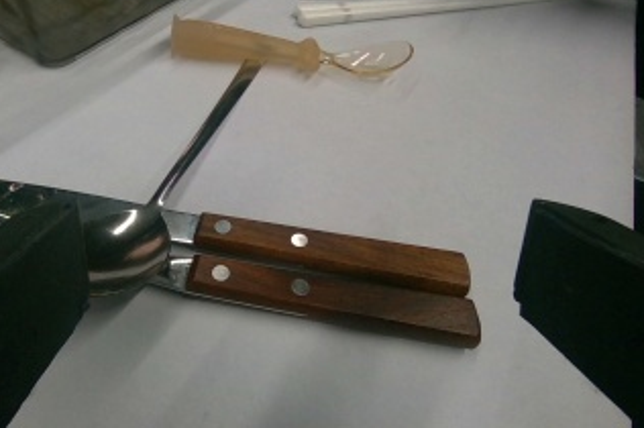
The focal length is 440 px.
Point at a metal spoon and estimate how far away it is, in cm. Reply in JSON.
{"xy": [127, 237], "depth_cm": 13.6}
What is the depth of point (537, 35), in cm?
30.3
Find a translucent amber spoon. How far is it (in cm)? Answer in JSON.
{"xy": [204, 39], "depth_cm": 23.1}
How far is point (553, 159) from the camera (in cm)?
22.0
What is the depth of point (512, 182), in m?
0.207
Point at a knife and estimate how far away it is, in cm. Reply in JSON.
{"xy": [396, 263], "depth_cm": 15.4}
